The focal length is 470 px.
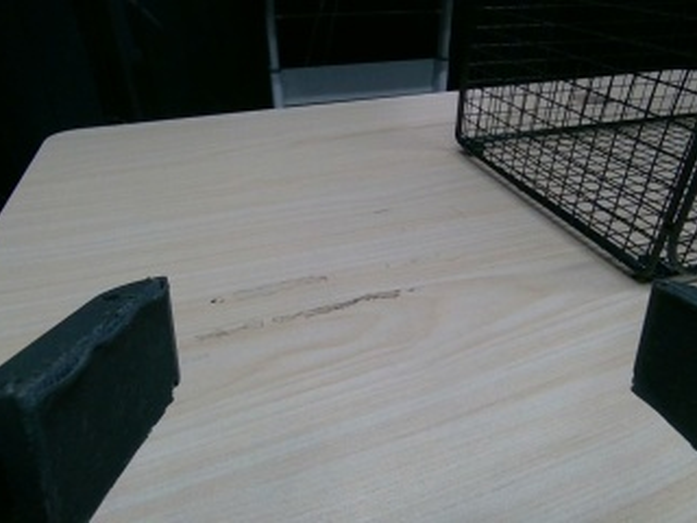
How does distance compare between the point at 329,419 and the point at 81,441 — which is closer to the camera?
the point at 81,441

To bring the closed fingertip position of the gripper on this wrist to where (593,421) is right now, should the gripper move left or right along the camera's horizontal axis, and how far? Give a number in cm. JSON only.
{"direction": "right", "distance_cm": 7.5}

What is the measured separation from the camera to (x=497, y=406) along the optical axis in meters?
0.175

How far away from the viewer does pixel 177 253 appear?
0.915 feet

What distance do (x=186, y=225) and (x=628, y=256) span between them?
26.2 cm

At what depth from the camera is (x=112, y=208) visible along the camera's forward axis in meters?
0.335

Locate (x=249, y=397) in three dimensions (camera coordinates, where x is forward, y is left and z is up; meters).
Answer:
(0.184, 0.038, -0.053)

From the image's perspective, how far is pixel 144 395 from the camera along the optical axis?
0.077m

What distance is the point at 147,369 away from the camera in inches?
3.04

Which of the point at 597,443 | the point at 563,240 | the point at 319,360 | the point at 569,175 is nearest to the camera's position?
the point at 597,443

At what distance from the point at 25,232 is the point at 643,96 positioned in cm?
56.7

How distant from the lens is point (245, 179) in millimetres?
368

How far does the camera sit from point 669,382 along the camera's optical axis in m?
0.081

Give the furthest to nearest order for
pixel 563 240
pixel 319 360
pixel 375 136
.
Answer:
pixel 375 136 → pixel 563 240 → pixel 319 360

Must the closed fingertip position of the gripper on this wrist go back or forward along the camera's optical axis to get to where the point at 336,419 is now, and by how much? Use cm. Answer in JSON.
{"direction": "forward", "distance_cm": 6.0}

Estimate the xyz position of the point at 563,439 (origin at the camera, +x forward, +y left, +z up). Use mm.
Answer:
(161, -75, -62)

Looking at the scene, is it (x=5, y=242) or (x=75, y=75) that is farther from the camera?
(x=75, y=75)

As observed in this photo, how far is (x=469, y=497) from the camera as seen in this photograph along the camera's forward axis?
14.5cm

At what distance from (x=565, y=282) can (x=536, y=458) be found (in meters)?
0.111

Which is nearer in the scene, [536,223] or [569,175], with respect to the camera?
[536,223]

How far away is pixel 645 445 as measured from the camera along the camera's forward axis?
0.157m

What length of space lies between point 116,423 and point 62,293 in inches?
8.51

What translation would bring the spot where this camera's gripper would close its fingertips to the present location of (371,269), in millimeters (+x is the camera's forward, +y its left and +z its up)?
(144, 1, 3)

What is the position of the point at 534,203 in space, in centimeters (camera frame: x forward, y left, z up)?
(31.5, -12.6, 3.9)

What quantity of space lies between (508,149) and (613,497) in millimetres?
312

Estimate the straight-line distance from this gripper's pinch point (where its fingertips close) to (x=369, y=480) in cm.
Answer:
7.4

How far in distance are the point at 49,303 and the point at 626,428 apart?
0.265m
